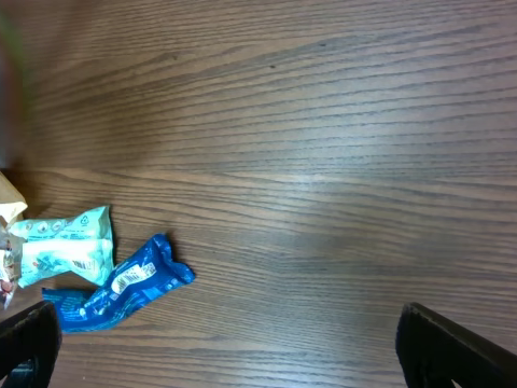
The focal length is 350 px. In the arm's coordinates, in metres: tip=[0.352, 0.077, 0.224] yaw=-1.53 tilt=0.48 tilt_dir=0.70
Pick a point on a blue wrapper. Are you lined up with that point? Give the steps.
Blue wrapper: pixel (149, 275)
Where the gripper would land: (304, 217)
Offset right in the image ≈ -0.143 m
Offset up in the image ≈ -0.059 m
Image right, in the arm's axes = (cos(yaw), sin(yaw)) = (cos(-1.53), sin(-1.53)) = (0.041, -0.999)
Image up, in the arm's axes = (-sin(yaw), cos(yaw)) = (0.999, 0.041)
Move = offset right × image right + offset up × image up = -0.143 × (0.041, -0.999) + (-0.059) × (0.999, 0.041) = (-0.065, 0.140) m
Goal = tip + move = (0.352, 0.077) + (-0.065, 0.140) = (0.287, 0.217) m
Length of the move = √((-0.065)² + 0.140²) = 0.154 m
Lined up (within 0.02 m)? 0.154 ≥ 0.02, so no
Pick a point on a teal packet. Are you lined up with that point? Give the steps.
Teal packet: pixel (68, 246)
Where the gripper would land: (304, 217)
Offset right in the image ≈ -0.237 m
Offset up in the image ≈ -0.037 m
Image right, in the arm's axes = (cos(yaw), sin(yaw)) = (cos(-1.53), sin(-1.53)) = (0.041, -0.999)
Image up, in the arm's axes = (-sin(yaw), cos(yaw)) = (0.999, 0.041)
Move = offset right × image right + offset up × image up = -0.237 × (0.041, -0.999) + (-0.037) × (0.999, 0.041) = (-0.047, 0.235) m
Goal = tip + move = (0.352, 0.077) + (-0.047, 0.235) = (0.305, 0.312) m
Length of the move = √((-0.047)² + 0.235²) = 0.240 m
Lined up (within 0.02 m)? 0.240 ≥ 0.02, so no
